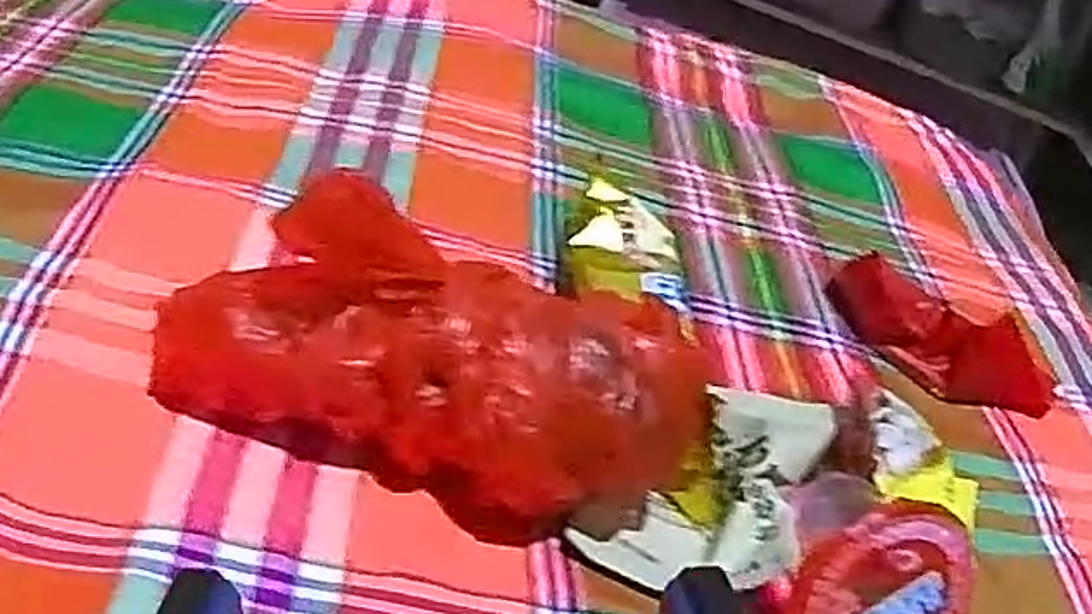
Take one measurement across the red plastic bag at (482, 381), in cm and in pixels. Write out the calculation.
True size ≈ 10.7 cm
Opposite edges: (221, 274), (682, 463)
Size in the image = √((682 − 221)² + (463 − 274)²) = 498 px
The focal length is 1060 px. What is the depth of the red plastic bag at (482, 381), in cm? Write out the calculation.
Distance = focal length × true size / size in the image = 1060 × 10.7 / 498 = 22.8 cm
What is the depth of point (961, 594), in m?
0.21
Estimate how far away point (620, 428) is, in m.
0.21
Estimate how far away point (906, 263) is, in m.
0.40
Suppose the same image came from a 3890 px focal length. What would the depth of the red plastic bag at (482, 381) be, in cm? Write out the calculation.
Distance = focal length × true size / size in the image = 3890 × 10.7 / 498 = 83.6 cm
